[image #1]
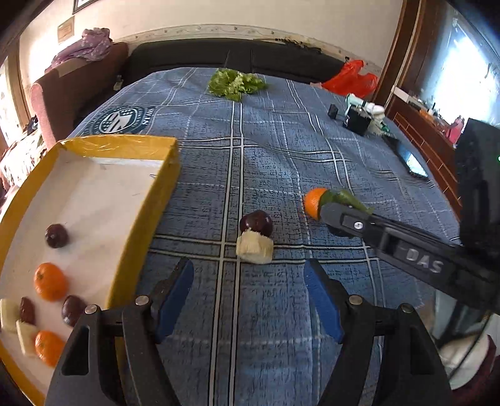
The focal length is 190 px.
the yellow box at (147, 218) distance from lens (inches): 5.4
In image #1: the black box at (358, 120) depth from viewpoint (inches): 13.0
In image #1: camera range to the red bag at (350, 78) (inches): 31.6
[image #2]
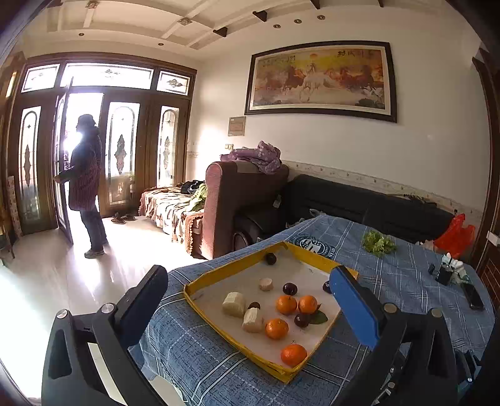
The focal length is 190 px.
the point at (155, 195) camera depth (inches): 89.9
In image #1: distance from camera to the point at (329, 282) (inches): 3.4
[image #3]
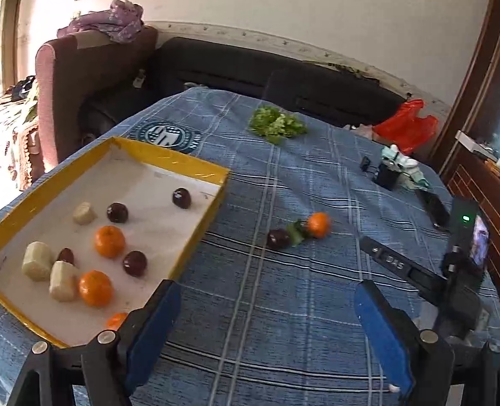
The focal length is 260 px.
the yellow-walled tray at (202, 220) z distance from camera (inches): 11.5
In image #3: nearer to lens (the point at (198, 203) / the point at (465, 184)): point at (198, 203)
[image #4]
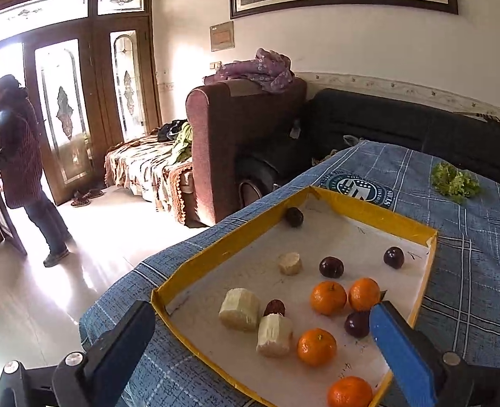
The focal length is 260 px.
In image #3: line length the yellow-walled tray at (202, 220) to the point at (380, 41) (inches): 72.1
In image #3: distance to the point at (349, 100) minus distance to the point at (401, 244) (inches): 42.6
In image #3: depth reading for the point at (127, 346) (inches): 2.6
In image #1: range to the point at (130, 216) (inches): 6.5
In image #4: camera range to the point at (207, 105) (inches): 49.9
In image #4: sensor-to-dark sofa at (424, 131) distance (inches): 49.9
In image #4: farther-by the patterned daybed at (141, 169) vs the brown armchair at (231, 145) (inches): 17.4
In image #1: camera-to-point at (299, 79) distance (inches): 44.4
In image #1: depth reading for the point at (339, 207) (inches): 5.2
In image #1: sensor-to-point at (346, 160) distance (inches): 10.5
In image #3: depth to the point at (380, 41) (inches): 54.0
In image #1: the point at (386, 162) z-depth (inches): 11.7
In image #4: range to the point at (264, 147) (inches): 59.5
